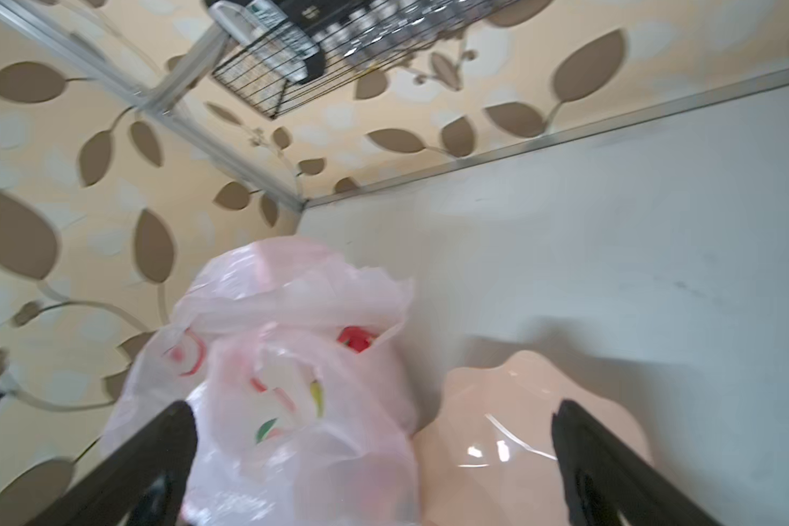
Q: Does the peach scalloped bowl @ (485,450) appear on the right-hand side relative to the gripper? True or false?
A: True.
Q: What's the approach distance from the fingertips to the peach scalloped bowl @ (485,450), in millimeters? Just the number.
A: 193
